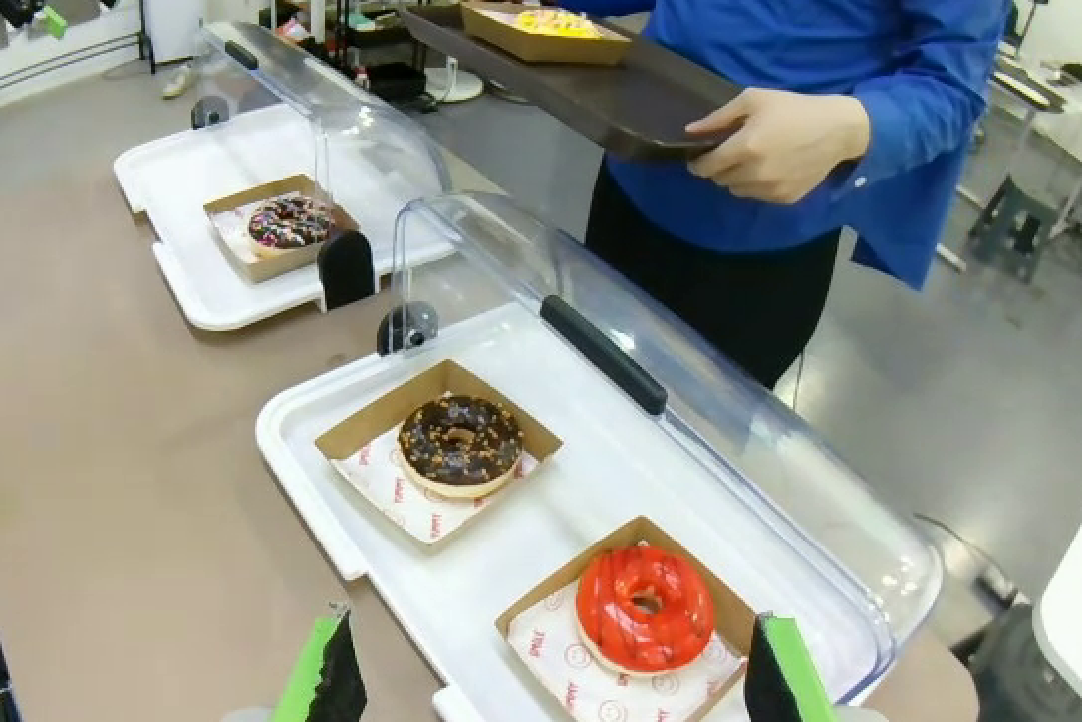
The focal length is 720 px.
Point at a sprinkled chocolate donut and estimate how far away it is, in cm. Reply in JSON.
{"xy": [461, 443], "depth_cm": 54.3}
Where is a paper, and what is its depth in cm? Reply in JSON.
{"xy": [628, 713], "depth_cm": 43.4}
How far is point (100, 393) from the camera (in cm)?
56.6
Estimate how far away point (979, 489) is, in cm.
192.5
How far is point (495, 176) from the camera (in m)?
2.693
